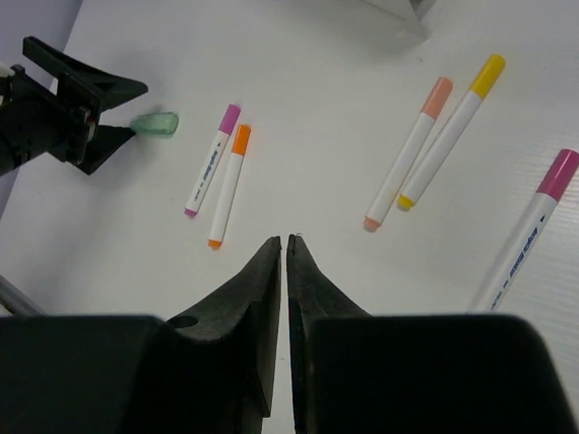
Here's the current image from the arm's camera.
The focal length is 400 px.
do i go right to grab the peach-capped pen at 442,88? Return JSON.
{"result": true}
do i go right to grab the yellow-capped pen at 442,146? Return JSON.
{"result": true}
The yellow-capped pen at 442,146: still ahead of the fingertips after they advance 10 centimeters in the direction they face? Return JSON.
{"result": true}
